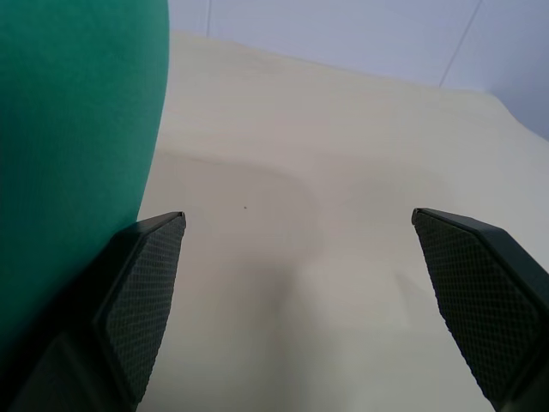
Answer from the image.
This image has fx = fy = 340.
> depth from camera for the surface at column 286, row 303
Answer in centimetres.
Approximately 14.4 cm
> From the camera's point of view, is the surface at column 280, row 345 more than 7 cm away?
Yes
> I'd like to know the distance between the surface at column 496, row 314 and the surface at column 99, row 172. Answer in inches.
Approximately 3.2 in
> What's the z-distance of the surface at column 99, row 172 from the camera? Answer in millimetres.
Approximately 63 mm
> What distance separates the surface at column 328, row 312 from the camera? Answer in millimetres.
Approximately 144 mm
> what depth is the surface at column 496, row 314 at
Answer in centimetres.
Approximately 6.5 cm
